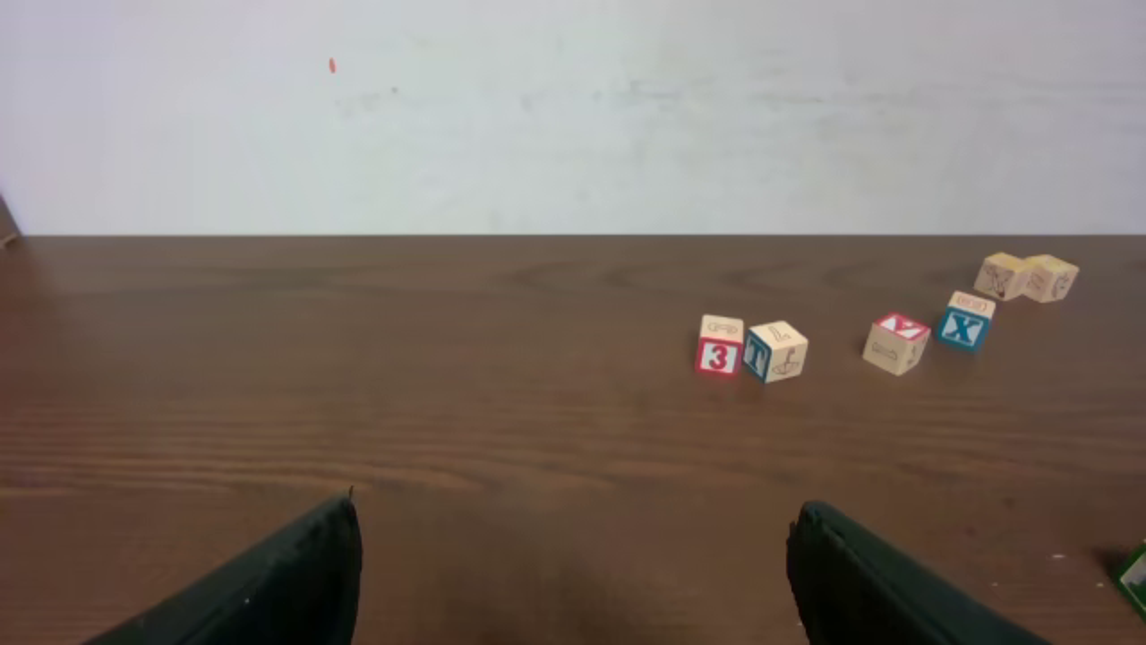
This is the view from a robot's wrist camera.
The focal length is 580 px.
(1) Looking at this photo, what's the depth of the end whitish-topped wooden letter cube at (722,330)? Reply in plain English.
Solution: The camera depth at the end whitish-topped wooden letter cube at (722,330) is 15.9 inches.
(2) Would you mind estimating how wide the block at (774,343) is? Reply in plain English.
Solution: In reality, the block at (774,343) is 1.7 inches wide.
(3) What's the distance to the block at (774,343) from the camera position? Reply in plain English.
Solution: The distance from the camera to the block at (774,343) is 15.4 inches.
